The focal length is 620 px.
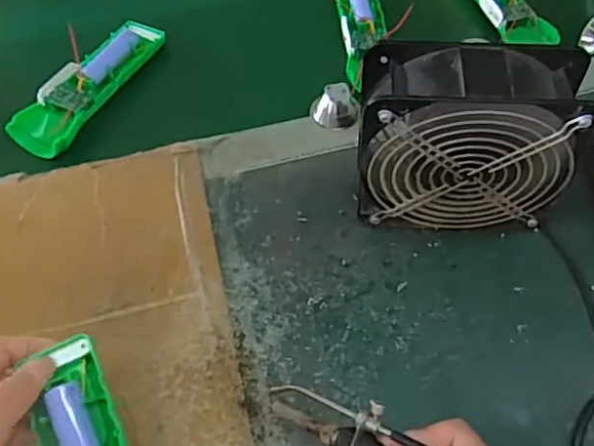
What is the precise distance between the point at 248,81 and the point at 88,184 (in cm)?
47.5

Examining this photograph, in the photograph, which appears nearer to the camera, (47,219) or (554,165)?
(554,165)

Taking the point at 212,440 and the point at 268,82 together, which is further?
the point at 268,82

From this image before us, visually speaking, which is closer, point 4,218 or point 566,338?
point 566,338

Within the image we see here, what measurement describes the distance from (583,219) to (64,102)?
1.391 ft

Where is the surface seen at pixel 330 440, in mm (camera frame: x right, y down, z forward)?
(20, 124, 359)

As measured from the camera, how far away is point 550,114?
344 mm

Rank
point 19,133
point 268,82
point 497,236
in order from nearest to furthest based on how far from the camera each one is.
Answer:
point 497,236, point 19,133, point 268,82

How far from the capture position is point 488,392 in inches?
15.86

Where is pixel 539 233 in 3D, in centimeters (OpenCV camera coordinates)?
(18.5, 0.8, 45.4)

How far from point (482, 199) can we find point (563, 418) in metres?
0.152

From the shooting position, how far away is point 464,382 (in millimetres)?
406

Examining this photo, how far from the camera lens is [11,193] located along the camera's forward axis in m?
0.489

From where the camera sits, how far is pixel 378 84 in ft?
1.251

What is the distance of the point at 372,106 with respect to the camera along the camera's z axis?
1.156 ft

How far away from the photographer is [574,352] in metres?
0.408

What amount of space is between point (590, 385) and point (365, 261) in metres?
0.174

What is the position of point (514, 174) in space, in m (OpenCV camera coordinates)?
(0.143, -0.032, 0.391)

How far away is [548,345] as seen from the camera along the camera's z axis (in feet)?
1.352

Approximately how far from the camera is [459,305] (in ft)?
1.424

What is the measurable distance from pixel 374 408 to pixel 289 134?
24.9 centimetres

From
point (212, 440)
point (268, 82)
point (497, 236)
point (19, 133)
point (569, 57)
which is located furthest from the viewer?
point (268, 82)

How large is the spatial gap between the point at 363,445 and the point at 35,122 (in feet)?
1.201
